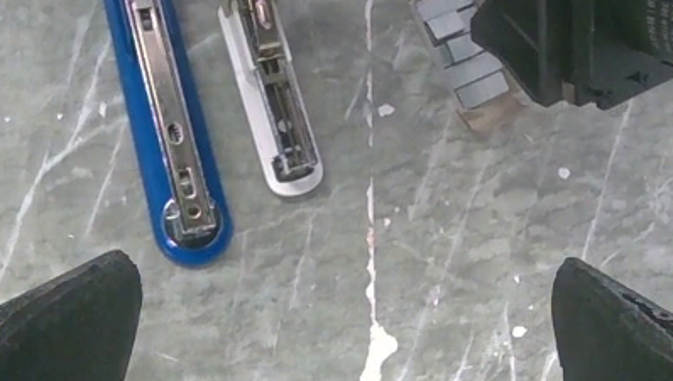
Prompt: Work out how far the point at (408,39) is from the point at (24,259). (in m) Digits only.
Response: 0.226

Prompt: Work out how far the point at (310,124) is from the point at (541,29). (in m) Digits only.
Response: 0.143

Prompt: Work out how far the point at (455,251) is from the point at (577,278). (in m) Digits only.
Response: 0.267

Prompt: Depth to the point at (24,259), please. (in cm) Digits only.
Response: 34.5

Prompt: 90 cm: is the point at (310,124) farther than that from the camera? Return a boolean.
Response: false

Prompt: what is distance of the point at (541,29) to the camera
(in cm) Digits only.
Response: 28.1

